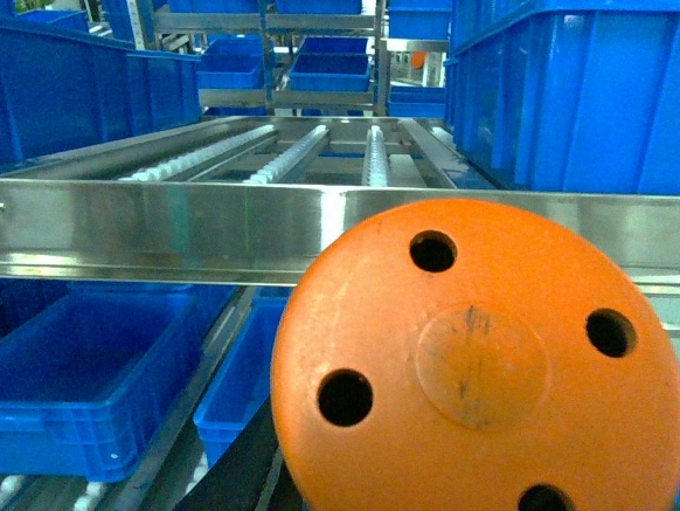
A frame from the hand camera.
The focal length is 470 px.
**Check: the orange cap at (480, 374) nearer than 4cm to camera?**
nope

